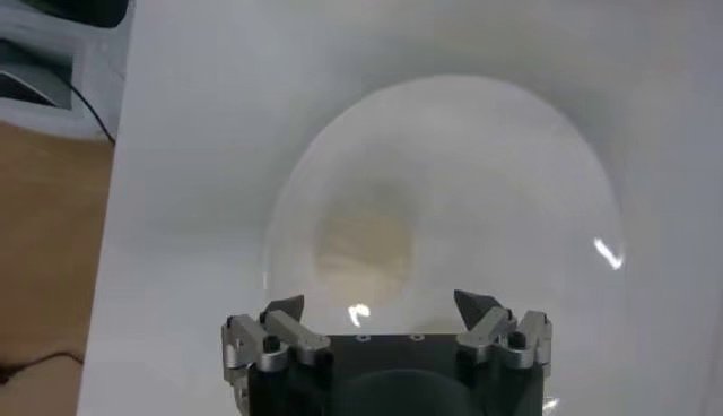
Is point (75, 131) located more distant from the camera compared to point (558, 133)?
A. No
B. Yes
B
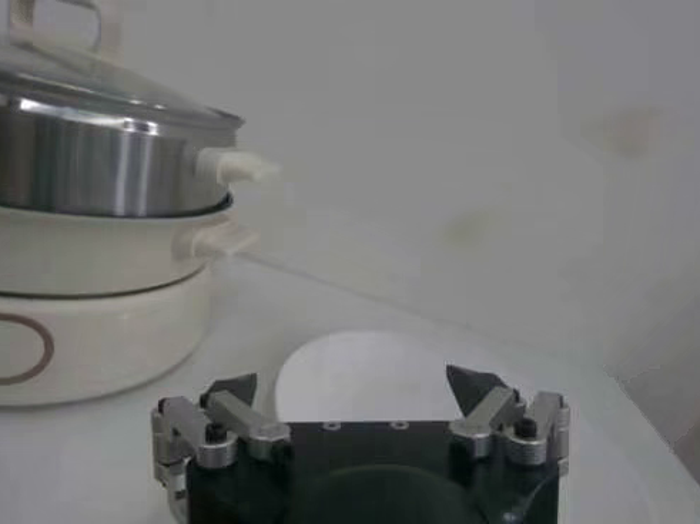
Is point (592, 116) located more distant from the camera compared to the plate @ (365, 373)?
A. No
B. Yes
B
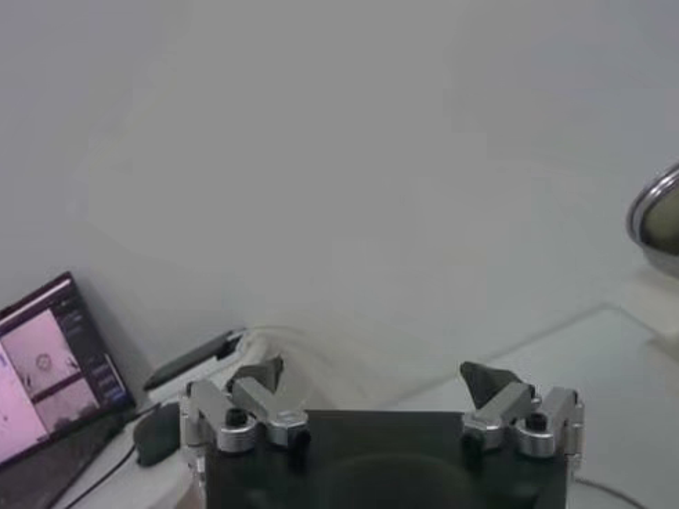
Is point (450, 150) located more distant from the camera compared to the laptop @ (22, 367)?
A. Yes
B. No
B
